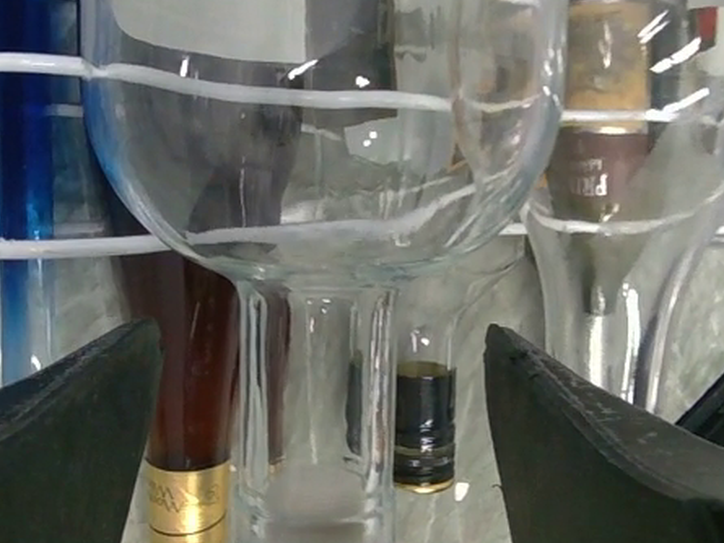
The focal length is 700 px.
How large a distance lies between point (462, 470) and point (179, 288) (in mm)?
198

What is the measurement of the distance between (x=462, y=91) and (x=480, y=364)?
0.838 ft

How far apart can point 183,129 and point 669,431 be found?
8.6 centimetres

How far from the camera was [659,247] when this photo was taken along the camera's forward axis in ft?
0.62

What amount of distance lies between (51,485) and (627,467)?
7.3cm

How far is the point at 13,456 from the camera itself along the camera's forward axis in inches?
3.30

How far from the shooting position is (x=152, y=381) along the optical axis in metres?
0.14

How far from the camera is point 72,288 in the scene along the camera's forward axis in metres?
0.26

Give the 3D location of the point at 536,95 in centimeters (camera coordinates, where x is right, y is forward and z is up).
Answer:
(3.2, 12.7, 3.2)

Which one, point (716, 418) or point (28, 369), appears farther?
point (716, 418)

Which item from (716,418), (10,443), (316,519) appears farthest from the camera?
(716,418)

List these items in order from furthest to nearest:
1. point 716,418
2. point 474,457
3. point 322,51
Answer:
1. point 716,418
2. point 474,457
3. point 322,51

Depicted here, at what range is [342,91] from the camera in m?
0.11

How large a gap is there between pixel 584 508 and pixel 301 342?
0.06 metres

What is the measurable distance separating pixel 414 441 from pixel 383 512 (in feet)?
0.45

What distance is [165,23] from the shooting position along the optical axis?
111 mm

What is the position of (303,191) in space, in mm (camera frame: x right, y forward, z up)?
(-10, 119, 14)

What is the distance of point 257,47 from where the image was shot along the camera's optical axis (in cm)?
11.1

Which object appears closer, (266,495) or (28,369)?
(266,495)

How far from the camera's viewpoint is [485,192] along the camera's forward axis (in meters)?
0.13

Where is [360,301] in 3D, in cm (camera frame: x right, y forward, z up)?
(0.0, 13.4, -0.6)

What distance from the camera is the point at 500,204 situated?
13.4 cm

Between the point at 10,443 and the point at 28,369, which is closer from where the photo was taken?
the point at 10,443
